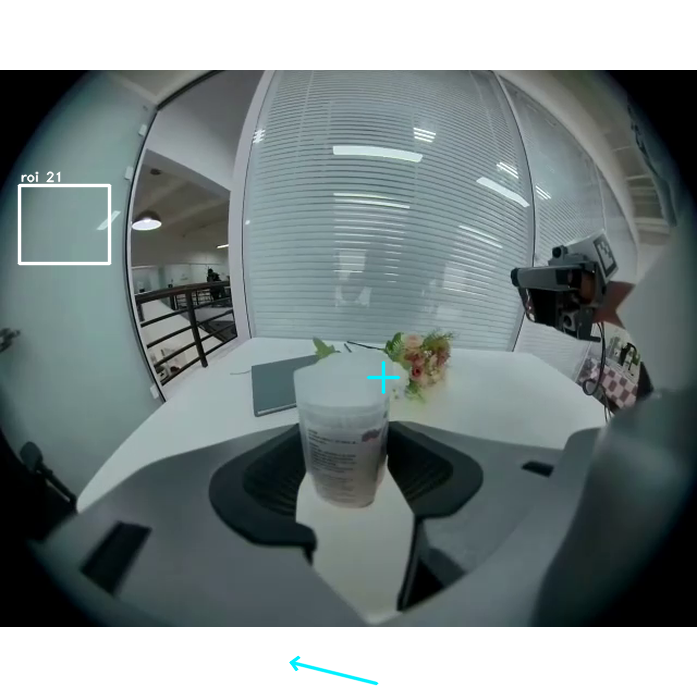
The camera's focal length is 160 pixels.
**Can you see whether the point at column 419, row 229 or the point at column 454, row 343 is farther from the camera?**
the point at column 454, row 343

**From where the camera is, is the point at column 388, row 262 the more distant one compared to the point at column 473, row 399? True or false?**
true

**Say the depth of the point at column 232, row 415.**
230 mm

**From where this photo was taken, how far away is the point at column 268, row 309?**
507 mm

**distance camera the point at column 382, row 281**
489 mm

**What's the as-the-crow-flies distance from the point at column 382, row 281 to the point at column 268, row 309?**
382 mm

